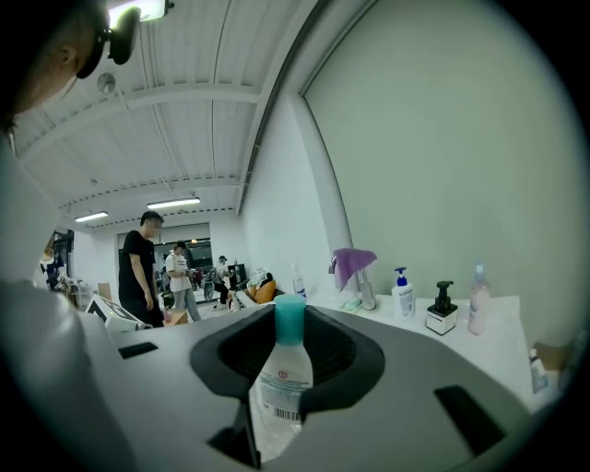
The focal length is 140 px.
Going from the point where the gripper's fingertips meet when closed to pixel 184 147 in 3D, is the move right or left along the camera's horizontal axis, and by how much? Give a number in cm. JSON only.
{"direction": "left", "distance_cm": 164.6}

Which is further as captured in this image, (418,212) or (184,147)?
(184,147)

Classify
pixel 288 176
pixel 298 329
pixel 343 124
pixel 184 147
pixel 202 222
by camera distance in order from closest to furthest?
pixel 298 329 → pixel 343 124 → pixel 288 176 → pixel 184 147 → pixel 202 222

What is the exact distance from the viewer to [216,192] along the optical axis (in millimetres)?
3054

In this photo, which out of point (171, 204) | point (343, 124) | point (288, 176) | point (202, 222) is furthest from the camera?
point (202, 222)

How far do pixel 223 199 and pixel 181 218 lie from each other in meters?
1.61

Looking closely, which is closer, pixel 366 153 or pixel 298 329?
pixel 298 329

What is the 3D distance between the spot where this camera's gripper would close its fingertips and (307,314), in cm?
2.0

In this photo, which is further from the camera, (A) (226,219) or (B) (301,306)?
(A) (226,219)

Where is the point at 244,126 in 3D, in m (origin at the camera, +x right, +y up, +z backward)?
(-0.683, 1.596, -1.610)

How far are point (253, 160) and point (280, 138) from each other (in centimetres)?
124.1

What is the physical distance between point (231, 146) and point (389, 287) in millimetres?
2621

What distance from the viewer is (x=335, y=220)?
0.84 metres

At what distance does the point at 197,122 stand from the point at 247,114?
666 millimetres

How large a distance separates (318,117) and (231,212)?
12.846ft

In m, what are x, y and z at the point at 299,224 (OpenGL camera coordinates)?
(0.046, 0.113, -1.059)

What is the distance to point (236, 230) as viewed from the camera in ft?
13.58

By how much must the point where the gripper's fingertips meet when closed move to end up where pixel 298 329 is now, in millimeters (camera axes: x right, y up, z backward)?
(11, -16, 10)

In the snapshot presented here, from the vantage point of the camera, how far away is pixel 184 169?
79.52 inches

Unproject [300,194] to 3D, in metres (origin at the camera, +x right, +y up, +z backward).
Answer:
(0.057, 0.323, -0.990)

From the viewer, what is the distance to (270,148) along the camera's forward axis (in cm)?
145.7

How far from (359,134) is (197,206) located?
4.21 m

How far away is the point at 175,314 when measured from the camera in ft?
4.79

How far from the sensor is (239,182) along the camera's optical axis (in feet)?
9.03

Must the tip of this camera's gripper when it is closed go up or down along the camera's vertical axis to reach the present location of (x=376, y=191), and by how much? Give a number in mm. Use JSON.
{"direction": "up", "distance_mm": 305}

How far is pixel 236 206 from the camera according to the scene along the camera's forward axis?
3.92 meters

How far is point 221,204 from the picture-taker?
12.301 feet
